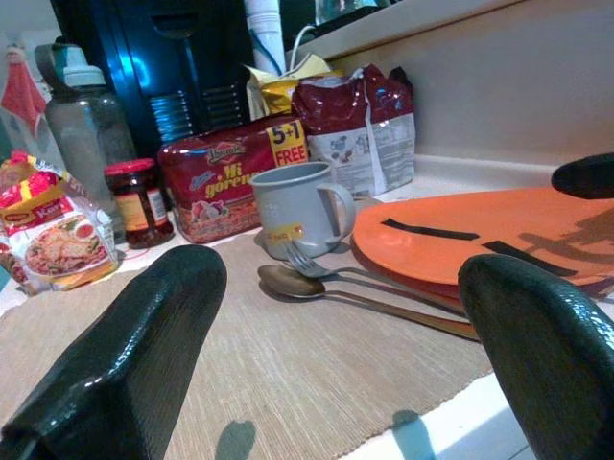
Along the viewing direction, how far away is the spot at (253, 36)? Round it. Roughly 66 cm
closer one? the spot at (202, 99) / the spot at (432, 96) The spot at (432, 96)
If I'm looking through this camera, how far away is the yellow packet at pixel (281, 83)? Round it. Roughly 58 cm
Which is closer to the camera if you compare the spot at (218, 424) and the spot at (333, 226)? The spot at (218, 424)
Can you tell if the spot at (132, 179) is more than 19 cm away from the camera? Yep
